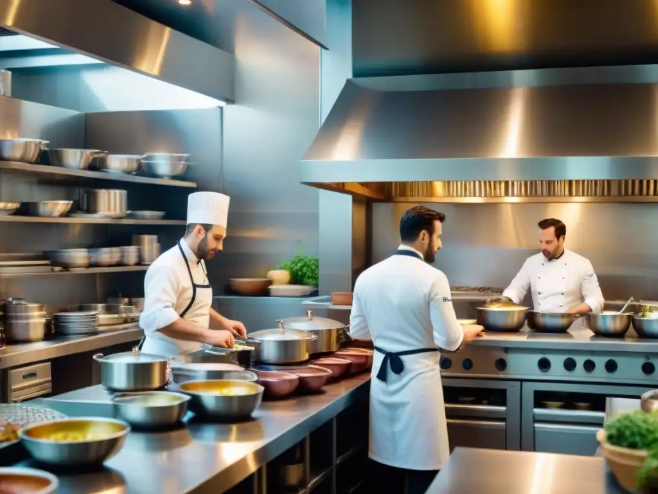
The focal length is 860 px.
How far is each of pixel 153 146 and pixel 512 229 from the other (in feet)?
9.96

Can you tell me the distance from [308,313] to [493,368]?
1069mm

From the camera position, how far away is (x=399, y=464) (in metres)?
4.15

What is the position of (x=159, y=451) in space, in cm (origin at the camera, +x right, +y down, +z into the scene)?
(-54, 64, 273)

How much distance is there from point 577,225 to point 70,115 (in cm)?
409

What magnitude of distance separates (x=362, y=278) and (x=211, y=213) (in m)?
0.89

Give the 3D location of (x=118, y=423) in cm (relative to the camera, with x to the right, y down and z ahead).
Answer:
(-65, 55, 268)

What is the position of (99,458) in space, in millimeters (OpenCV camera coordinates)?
(-657, 606, 2480)

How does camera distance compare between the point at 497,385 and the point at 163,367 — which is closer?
the point at 163,367

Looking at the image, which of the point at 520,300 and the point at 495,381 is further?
the point at 520,300

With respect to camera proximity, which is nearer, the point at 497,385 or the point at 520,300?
the point at 497,385

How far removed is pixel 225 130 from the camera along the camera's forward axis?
23.9 feet

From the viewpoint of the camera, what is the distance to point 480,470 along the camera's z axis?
2.49m

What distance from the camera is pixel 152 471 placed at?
251 centimetres

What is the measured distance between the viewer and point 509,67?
5.80 m

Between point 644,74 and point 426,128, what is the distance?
144 cm

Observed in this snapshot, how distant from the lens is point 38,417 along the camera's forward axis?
287 cm

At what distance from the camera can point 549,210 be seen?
6594 millimetres

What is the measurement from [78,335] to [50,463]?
3.34m

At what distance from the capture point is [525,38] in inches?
225

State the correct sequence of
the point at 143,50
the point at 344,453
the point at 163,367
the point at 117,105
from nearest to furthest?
the point at 163,367 < the point at 344,453 < the point at 143,50 < the point at 117,105

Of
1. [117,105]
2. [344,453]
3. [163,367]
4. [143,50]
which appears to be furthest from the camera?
[117,105]

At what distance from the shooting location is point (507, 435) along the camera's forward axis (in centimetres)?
467
